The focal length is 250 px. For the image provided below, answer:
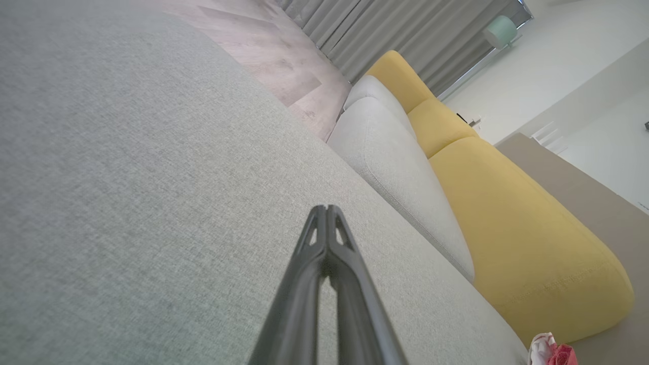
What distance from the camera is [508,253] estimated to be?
2.606ft

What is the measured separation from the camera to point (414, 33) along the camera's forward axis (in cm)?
300.4

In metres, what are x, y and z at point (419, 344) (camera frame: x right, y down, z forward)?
(0.093, 0.149, 0.239)

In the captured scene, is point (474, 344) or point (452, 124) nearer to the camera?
point (474, 344)

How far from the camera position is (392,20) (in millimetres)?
2973

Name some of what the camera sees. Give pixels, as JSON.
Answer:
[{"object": "garment", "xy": [553, 353]}]

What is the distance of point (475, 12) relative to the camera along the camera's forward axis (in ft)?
9.212

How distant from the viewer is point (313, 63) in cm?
244.8

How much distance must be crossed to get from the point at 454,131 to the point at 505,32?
71.26 inches

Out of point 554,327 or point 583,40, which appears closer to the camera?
point 554,327

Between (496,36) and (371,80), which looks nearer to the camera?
(371,80)

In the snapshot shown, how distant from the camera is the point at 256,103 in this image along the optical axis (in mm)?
314

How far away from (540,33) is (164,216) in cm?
355.7

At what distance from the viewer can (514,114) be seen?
179.6 centimetres

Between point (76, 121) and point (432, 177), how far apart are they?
1116 millimetres

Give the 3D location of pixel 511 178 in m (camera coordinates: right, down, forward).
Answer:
(0.793, -0.063, 1.028)

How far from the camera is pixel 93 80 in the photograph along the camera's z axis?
0.542 ft
